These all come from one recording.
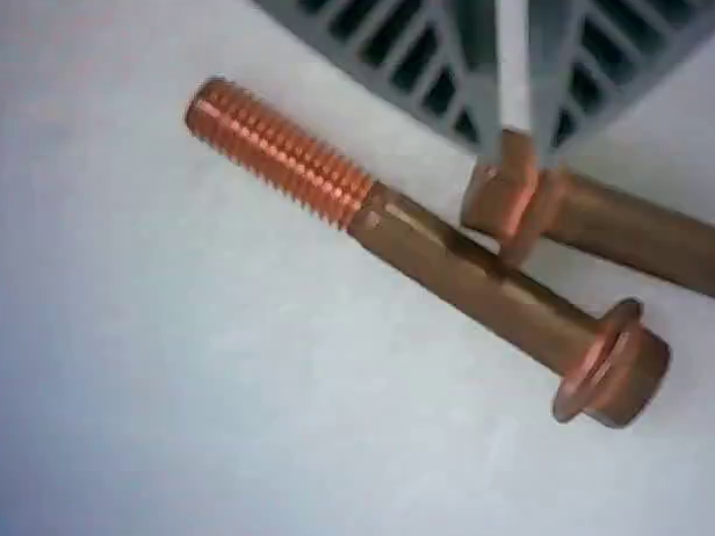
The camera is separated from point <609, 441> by 16.1 cm.
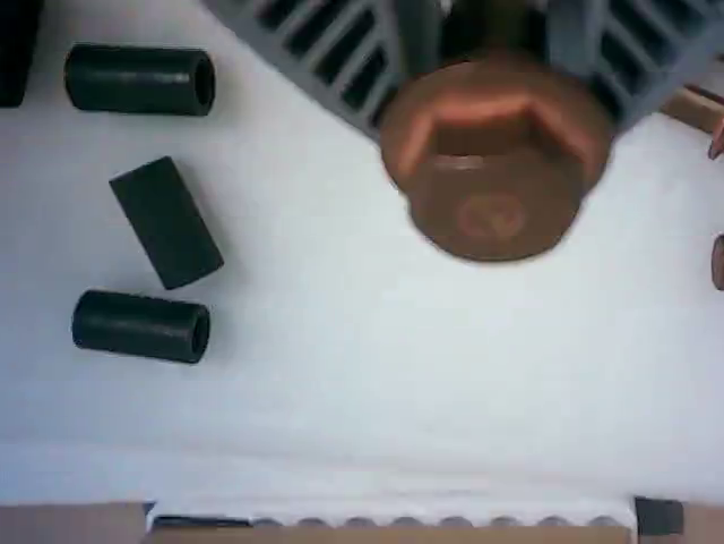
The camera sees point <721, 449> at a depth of 26.2 cm.
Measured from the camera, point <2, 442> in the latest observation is 25.2 cm away.
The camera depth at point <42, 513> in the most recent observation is 24.1 cm.
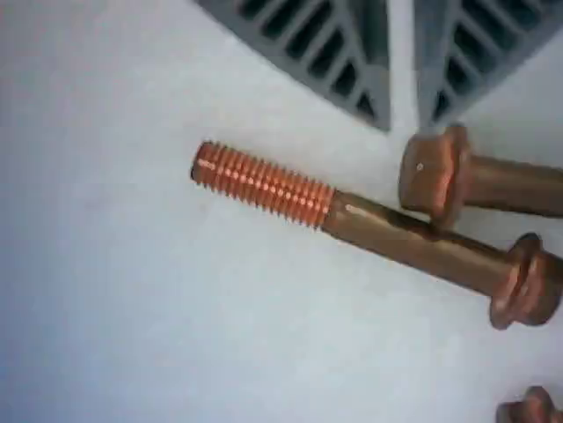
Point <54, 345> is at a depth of 16.6 cm.
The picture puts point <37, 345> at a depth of 16.6 cm.
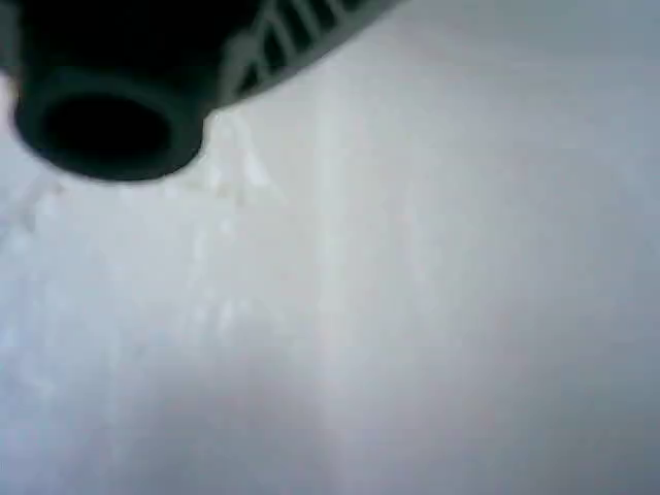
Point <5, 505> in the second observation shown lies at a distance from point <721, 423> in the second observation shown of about 35.7 cm.
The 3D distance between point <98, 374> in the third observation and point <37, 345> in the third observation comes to 3.1 cm.
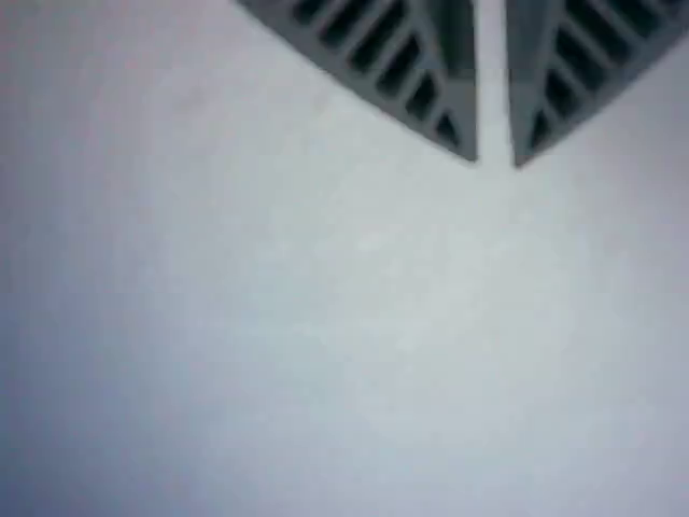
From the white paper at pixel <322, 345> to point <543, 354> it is 8.0 cm.
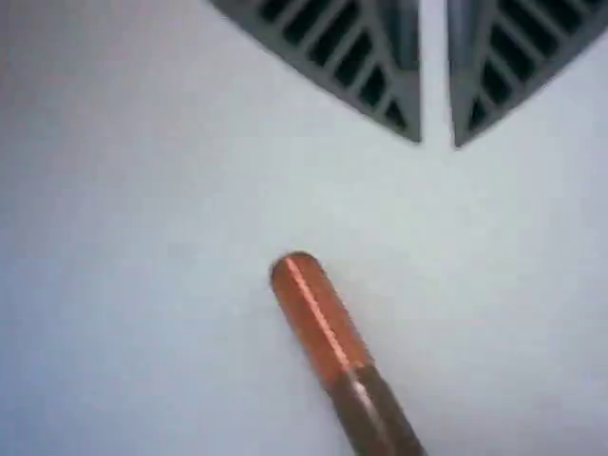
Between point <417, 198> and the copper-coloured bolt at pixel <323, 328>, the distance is 6.9 cm.
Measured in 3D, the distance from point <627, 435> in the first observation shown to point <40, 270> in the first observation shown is 19.7 cm.
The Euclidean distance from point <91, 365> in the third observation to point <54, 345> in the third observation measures 1.9 cm.
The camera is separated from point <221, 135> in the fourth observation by 17.8 cm.
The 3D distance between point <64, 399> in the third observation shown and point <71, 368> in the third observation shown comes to 1.1 cm.
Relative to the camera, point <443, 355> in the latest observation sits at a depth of 21.5 cm.
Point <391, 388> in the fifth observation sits 17.4 cm from the camera.
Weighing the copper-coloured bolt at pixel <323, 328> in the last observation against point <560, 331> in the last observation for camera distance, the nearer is the copper-coloured bolt at pixel <323, 328> in the last observation.
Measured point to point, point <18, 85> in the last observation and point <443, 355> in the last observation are 22.0 cm apart.
